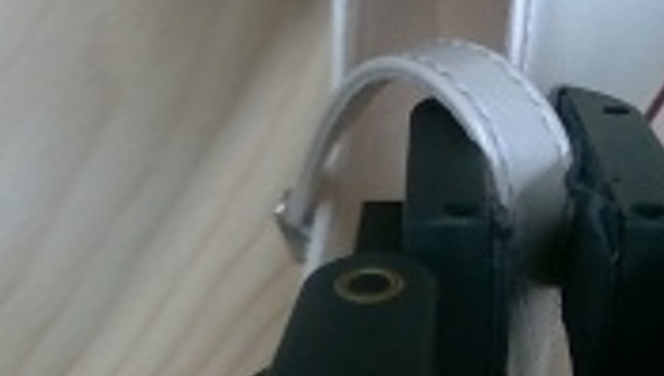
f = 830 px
**Depth reading at the point at (320,184) in millimetres?**
about 147 mm

**Depth estimate for the point at (111,17), please. In millimetres, please.**
about 193 mm

**Compute the depth of the point at (191,358) in camera coordinates. In millimetres, please.**
about 200 mm

**For this image, determine the depth of the point at (221,256). In millimetres, please.**
about 195 mm

**What depth does the camera see the point at (601,131) at in millimetres?**
about 101 mm

**Can you tell if the point at (233,108) is closer to the camera than the point at (567,248)? (Y/N)**
N

